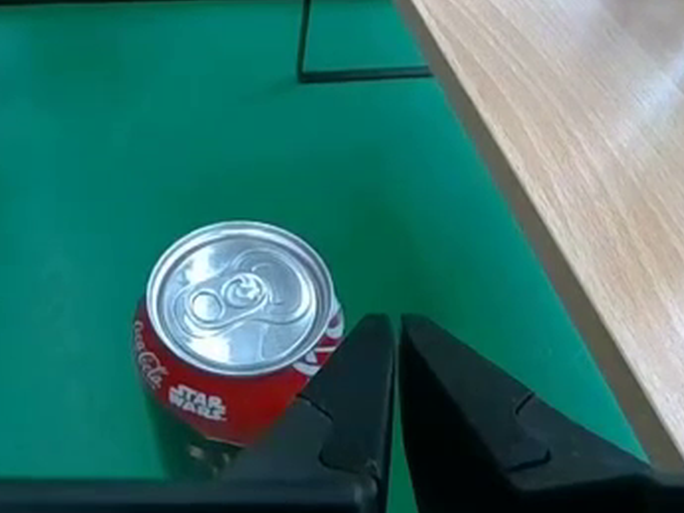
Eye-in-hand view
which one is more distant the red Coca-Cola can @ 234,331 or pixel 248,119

Pixel 248,119 is farther.

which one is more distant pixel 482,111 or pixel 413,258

Pixel 413,258 is farther.

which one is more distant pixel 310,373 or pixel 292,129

Pixel 292,129 is farther.

